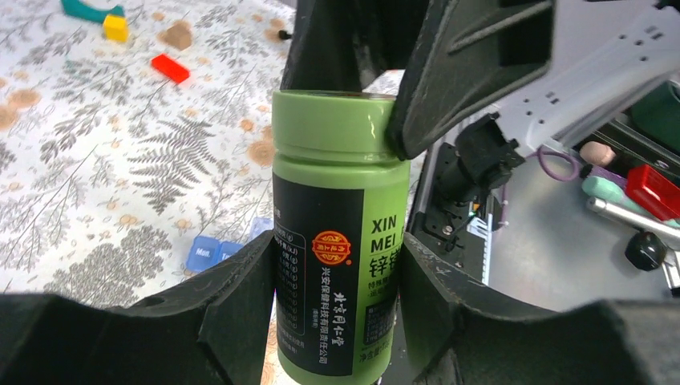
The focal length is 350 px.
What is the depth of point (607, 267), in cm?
61.1
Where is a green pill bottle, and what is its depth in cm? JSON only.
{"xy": [341, 176], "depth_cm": 10.9}
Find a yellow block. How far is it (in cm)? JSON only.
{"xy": [114, 22], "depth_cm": 51.0}
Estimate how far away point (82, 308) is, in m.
0.040
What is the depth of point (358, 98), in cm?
11.1
